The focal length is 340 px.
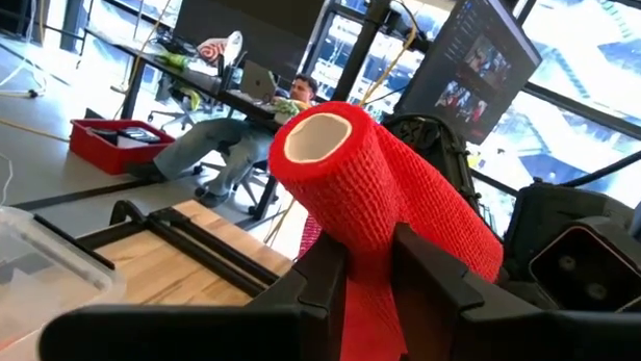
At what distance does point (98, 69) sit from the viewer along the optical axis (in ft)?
12.319

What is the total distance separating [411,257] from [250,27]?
359.0cm

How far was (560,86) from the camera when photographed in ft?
8.644

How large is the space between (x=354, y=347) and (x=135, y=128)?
291.3 centimetres

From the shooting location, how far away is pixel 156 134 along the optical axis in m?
2.655

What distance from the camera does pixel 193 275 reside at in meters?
0.626

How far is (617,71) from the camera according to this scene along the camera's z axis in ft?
8.207

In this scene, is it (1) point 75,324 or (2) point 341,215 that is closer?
(1) point 75,324

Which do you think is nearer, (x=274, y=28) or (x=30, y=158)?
(x=30, y=158)

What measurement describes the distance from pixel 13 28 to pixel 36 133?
2.221m

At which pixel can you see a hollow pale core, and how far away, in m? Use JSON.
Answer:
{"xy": [319, 136], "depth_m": 0.094}

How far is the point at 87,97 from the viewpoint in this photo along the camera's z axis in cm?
313.5

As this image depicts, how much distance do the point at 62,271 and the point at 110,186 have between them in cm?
203.5

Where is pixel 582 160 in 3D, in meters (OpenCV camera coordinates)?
(2.104, -0.159, 2.635)

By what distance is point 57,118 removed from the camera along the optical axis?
262.2cm

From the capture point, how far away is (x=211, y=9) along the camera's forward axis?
3349 mm

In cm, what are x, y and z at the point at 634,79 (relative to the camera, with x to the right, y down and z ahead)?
(237.0, -76.3, 247.5)

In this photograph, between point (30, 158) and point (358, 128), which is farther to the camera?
point (30, 158)
